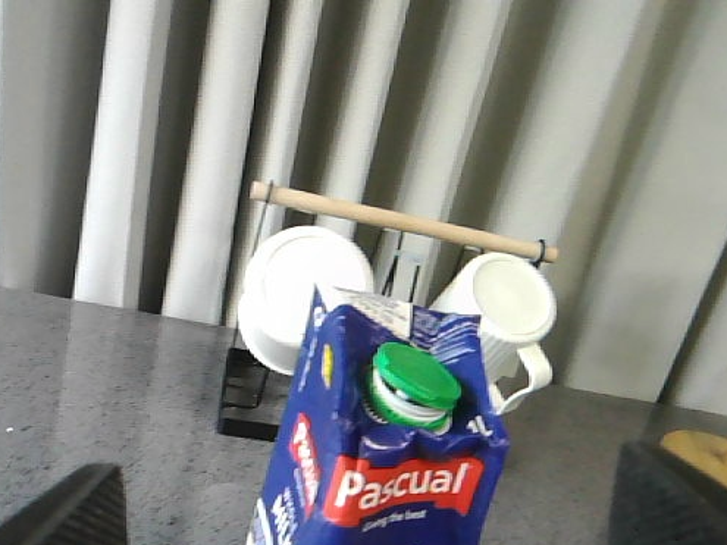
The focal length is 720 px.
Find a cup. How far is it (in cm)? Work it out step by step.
Pixel: (501, 287)
Endpoints: (469, 261), (546, 384)
Size in pixels = √((546 - 469)² + (384 - 261)²) = 145 px
Physical size ≈ 10.1 cm
Depth = focal length × physical size / size in pixels = 720 × 10.1 / 145 = 50.2 cm
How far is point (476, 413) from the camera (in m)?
0.226
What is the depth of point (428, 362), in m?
0.233
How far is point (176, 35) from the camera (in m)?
0.630
